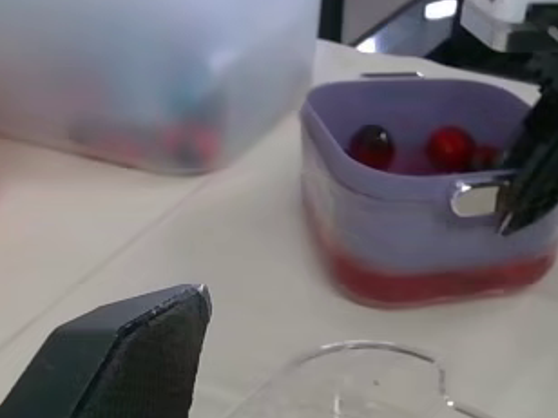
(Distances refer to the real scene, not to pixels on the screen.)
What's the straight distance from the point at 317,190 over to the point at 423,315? 91 millimetres
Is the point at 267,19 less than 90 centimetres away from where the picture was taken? yep
